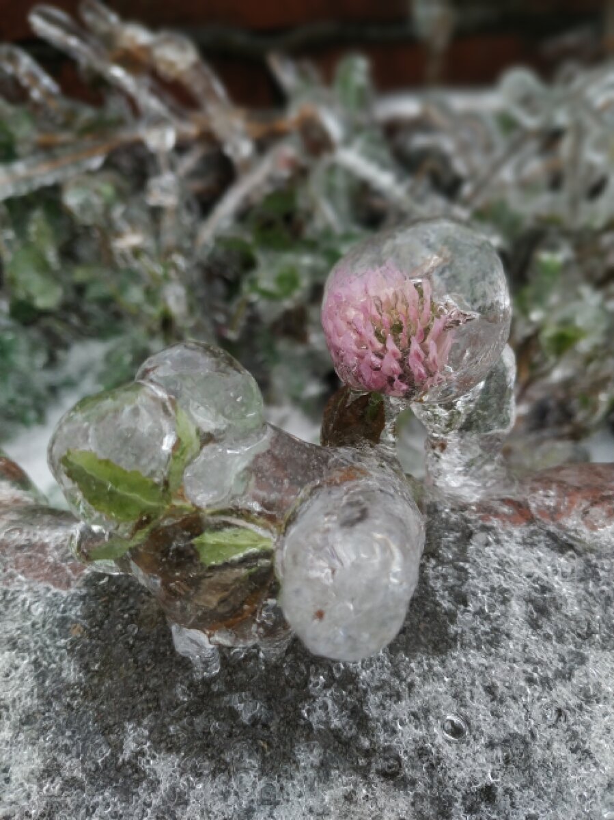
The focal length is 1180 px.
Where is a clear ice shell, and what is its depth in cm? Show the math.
Pixel: (350, 564)
Edges: (328, 656), (371, 472)
Span in pixels = sqrt((371 - 328)^2 + (656 - 472)^2) = 189 px
Real span: about 3.3 cm
Distance from the camera = focal length * real span / span in pixels = 1180 * 3.3 / 189 = 20.6 cm
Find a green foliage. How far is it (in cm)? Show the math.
Pixel: (114, 487)
Edges: (61, 460), (162, 511)
Span in pixels = sqrt((162 - 61)^2 + (511 - 460)^2) = 113 px
Real span: about 2.0 cm
Distance from the camera = focal length * real span / span in pixels = 1180 * 2.0 / 113 = 20.9 cm
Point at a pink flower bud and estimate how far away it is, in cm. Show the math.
Pixel: (388, 331)
Edges: (327, 284), (443, 373)
Span in pixels = sqrt((443 - 327)^2 + (373 - 284)^2) = 146 px
Real span: about 2.8 cm
Distance from the camera = focal length * real span / span in pixels = 1180 * 2.8 / 146 = 22.6 cm
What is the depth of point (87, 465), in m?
0.210
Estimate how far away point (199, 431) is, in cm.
21.9
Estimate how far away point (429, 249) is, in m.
0.225
